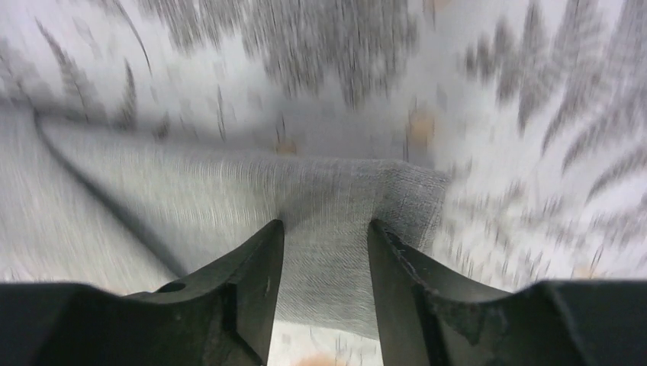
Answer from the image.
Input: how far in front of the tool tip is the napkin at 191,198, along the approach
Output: 0.5 in.
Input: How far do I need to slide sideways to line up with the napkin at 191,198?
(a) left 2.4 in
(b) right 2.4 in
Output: (a)
